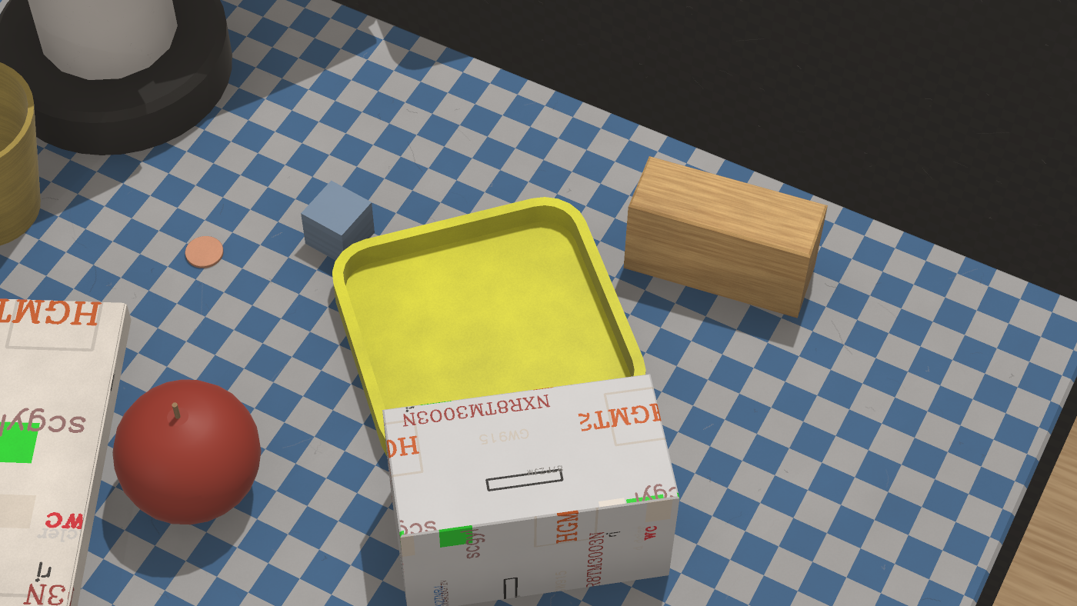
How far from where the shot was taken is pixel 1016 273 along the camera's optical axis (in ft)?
4.62

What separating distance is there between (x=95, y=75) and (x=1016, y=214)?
2.141 ft

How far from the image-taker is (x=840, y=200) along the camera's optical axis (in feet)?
4.73

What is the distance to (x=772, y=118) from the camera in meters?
1.41

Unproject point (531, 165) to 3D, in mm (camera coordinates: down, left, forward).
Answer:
(-75, 4, 1067)

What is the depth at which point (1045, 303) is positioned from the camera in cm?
101.8

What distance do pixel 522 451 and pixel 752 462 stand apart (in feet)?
0.46

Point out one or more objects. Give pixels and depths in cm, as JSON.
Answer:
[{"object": "coin", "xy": [204, 251], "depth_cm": 102.9}, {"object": "tray", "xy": [481, 307], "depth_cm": 100.9}]

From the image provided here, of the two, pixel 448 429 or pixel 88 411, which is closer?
pixel 448 429

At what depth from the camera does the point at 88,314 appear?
3.245 feet

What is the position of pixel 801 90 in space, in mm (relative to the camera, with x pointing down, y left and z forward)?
(-150, -185, 1372)

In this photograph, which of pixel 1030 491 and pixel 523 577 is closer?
pixel 523 577

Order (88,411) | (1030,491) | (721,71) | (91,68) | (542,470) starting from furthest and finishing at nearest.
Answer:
(1030,491) → (721,71) → (91,68) → (88,411) → (542,470)

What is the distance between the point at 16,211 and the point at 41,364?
0.305ft

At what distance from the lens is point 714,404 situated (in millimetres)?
980

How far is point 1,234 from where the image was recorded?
102.4 centimetres

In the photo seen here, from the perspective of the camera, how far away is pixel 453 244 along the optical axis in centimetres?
103.2
